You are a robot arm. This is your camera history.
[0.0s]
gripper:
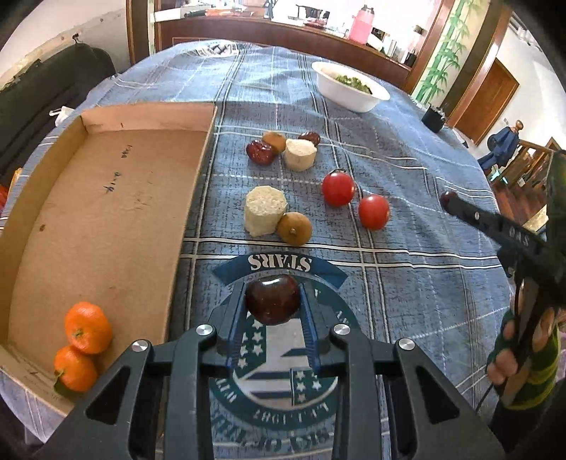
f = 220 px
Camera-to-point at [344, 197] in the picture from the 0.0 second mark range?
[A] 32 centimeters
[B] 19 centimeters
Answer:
[B]
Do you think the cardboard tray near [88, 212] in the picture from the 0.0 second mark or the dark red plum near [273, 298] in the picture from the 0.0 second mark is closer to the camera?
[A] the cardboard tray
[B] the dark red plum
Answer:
[B]
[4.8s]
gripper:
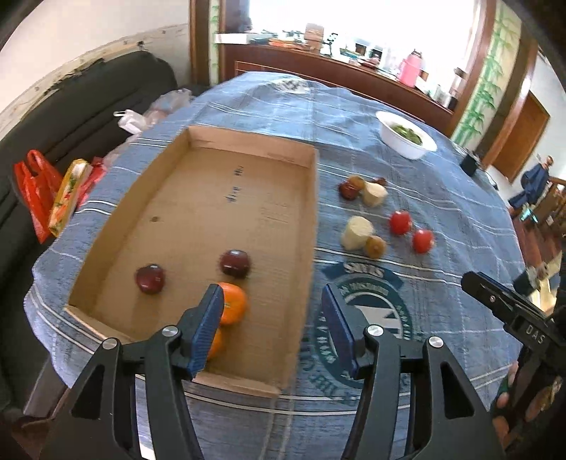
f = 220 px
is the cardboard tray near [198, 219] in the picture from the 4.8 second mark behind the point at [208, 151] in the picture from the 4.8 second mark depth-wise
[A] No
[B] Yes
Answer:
[A]
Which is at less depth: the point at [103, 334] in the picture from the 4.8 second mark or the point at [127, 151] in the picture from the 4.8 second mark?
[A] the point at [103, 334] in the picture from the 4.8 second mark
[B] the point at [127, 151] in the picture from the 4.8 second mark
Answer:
[A]
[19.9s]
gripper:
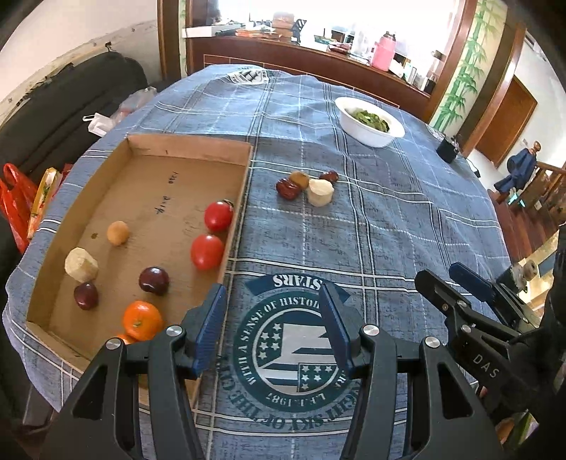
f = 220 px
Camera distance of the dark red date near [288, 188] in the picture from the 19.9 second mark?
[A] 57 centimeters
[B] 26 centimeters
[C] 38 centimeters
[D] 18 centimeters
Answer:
[B]
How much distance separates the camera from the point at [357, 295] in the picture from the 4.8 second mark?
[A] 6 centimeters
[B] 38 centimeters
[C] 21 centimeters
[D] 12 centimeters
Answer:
[C]
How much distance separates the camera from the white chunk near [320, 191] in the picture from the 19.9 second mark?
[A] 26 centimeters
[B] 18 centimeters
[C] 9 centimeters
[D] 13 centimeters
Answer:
[A]
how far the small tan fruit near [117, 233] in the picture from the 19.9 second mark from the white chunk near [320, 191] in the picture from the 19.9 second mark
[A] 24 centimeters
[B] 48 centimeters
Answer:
[A]
